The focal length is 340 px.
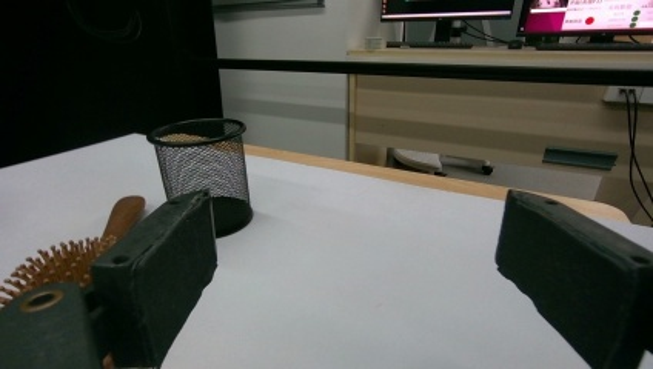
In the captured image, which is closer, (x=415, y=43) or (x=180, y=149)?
(x=180, y=149)

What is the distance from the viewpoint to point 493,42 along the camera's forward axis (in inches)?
64.61

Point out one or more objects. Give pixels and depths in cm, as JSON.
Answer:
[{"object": "cup", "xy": [202, 169], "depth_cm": 29.4}]

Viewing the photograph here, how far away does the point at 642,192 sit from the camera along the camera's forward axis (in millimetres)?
1171

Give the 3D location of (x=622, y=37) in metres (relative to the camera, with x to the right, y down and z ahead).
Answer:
(1.178, -0.582, 1.319)

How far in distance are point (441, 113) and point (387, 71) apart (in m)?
0.39

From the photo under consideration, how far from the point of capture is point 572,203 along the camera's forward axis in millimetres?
433

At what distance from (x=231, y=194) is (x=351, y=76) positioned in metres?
1.28

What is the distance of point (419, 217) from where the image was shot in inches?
13.91

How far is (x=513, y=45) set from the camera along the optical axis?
4.522ft

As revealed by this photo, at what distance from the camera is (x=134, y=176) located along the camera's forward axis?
469 mm

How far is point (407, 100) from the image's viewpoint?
4.682 feet

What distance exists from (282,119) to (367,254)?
58.35 inches

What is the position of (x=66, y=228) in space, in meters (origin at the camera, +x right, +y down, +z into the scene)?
(-0.264, 0.045, 0.339)

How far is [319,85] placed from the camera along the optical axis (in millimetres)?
1546

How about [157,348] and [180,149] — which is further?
[180,149]

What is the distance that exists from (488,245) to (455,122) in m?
1.18

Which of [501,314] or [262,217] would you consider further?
[262,217]
